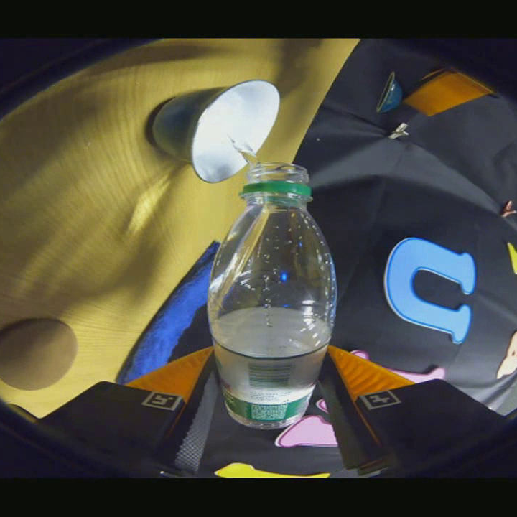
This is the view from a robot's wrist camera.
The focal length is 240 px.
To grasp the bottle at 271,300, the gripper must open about 5.9 centimetres.
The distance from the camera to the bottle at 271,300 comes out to 9.7 centimetres.
